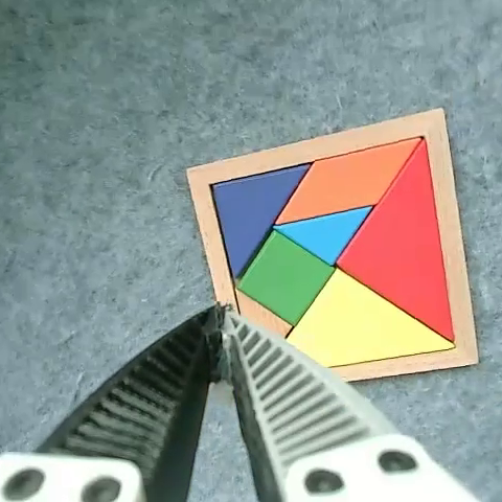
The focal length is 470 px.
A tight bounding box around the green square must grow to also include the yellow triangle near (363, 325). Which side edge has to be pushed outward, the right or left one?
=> Right
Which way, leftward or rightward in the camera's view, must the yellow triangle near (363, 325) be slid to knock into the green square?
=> Leftward
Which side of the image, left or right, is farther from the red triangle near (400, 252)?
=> Left
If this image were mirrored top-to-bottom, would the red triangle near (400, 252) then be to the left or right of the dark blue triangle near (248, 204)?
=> Right
